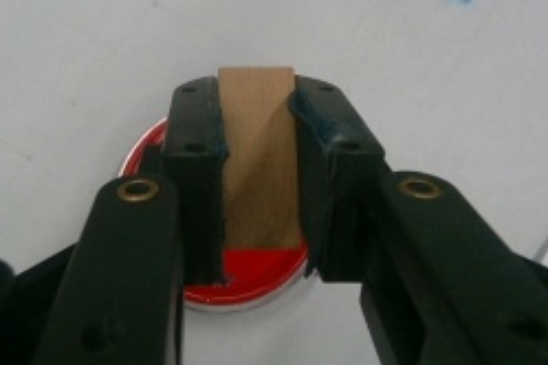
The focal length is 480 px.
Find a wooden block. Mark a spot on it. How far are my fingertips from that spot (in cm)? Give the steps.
Where the fingertips would meet: at (250, 129), depth ≈ 10.8 cm
Wooden block: at (258, 172), depth ≈ 10.1 cm
Forward = object depth - fingertip depth = 10.1 - 10.8 = -0.7 cm
Right of the fingertips ≈ 0.1 cm
Down from the fingertips ≈ 0.9 cm
Straight-line distance = sqrt(forward^2 + right^2 + down^2) = sqrt((-0.7)^2 + 0.1^2 + 0.9^2) = 1.1 cm
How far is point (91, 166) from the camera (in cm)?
19.8
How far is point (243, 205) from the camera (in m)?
0.101
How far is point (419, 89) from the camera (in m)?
0.202
